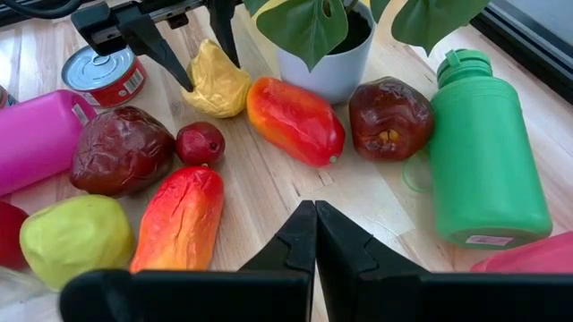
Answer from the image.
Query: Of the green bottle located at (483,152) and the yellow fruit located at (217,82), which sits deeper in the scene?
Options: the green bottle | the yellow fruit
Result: the yellow fruit
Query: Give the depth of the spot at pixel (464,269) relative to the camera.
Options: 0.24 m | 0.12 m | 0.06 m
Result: 0.24 m
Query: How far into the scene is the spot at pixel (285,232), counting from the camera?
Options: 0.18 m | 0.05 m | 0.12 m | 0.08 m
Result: 0.08 m
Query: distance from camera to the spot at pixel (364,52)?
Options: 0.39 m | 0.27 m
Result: 0.27 m
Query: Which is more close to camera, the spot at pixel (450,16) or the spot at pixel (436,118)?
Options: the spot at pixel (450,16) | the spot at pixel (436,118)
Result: the spot at pixel (450,16)
